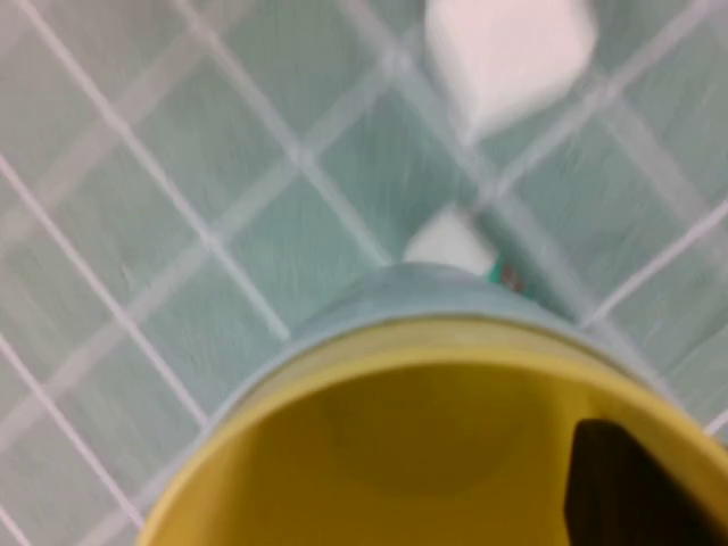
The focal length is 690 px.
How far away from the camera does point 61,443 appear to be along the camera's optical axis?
25.5 cm

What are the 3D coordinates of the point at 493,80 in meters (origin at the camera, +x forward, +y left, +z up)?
(0.202, -0.040, 0.059)

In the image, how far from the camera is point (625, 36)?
0.226 meters

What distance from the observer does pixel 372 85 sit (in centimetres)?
23.5

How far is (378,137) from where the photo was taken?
0.776 feet

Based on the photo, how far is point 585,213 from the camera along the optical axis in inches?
9.12

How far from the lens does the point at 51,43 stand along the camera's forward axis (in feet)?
0.808

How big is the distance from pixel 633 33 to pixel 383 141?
8.7cm

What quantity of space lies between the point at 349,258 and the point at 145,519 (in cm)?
12.2

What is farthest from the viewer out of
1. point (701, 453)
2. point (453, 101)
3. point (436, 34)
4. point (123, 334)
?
point (123, 334)

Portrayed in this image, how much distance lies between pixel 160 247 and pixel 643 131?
0.170 metres

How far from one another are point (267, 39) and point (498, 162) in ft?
0.294

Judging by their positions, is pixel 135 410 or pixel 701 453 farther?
pixel 135 410

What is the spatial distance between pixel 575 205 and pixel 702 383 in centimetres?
7.3

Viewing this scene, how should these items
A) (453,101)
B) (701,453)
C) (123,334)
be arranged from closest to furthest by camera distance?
(701,453) < (453,101) < (123,334)

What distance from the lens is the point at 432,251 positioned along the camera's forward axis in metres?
0.222

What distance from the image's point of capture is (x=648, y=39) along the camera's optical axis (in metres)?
0.225

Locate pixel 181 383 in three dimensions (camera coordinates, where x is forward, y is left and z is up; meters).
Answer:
(0.250, 0.063, -0.037)

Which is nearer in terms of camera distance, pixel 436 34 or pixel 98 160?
pixel 436 34

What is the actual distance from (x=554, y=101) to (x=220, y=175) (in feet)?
0.383

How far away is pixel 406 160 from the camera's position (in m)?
0.236

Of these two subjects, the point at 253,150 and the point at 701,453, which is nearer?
the point at 701,453

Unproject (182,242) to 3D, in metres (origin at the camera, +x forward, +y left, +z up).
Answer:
(0.246, 0.062, 0.014)
